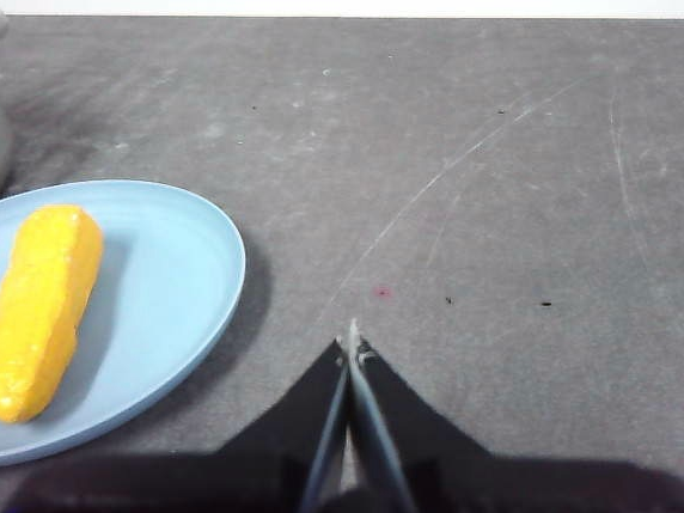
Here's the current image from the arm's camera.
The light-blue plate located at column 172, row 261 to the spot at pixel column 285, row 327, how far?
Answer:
86 millimetres.
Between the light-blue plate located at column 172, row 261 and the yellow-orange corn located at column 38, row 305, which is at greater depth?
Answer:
The light-blue plate.
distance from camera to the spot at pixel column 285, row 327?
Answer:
284 millimetres.
